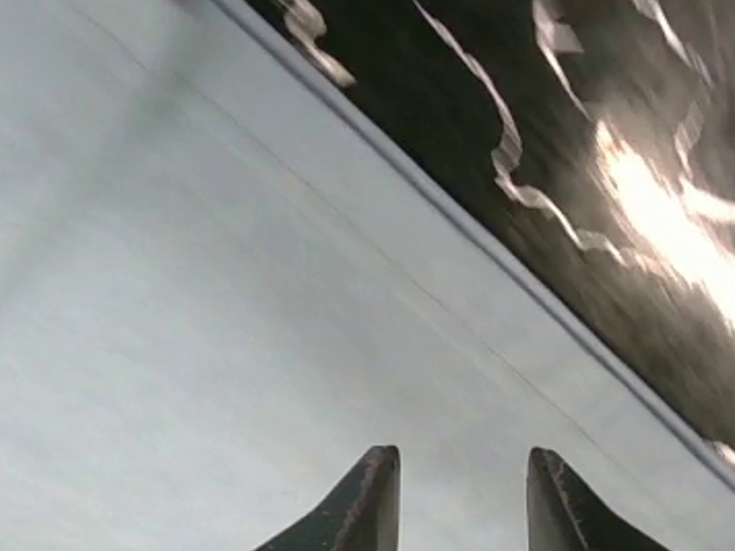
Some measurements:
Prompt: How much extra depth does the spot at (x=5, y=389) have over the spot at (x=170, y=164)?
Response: about 3.1 cm

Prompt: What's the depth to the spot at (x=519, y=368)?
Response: about 19.9 cm

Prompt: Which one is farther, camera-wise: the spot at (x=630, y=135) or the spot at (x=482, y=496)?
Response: the spot at (x=482, y=496)

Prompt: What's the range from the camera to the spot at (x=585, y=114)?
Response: about 17.5 cm

